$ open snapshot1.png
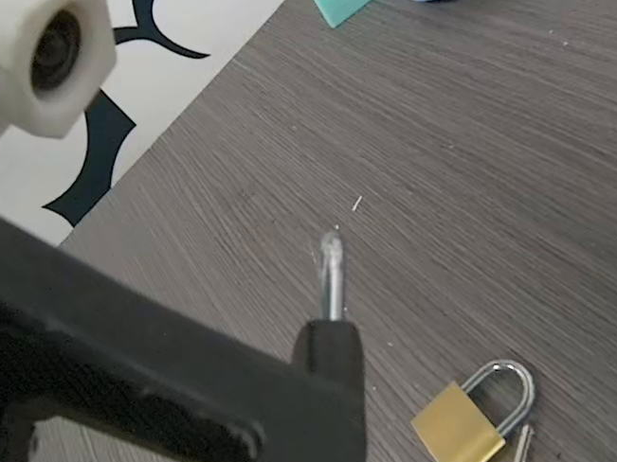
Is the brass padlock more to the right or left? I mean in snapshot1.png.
right
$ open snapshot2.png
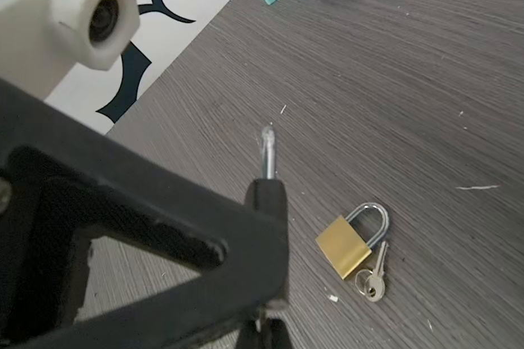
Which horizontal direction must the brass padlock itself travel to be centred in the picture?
left
